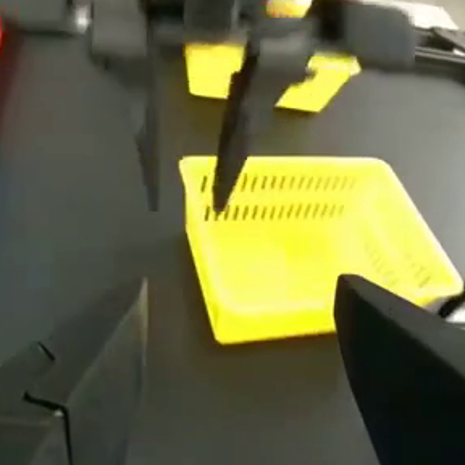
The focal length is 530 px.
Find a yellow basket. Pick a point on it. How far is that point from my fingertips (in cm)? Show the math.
Where the fingertips would meet: at (256, 308), depth ≈ 10.9 cm
Yellow basket: at (322, 220), depth ≈ 38.6 cm
Ahead = object depth - fingertip depth = 38.6 - 10.9 = 27.7 cm
Right of the fingertips ≈ 7.4 cm
Down from the fingertips ≈ -1.7 cm
Distance = sqrt(ahead^2 + right^2 + down^2) = sqrt(27.7^2 + 7.4^2 + (-1.7)^2) = 28.7 cm
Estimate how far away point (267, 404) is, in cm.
29.0
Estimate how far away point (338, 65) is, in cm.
44.5
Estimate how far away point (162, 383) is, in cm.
28.5
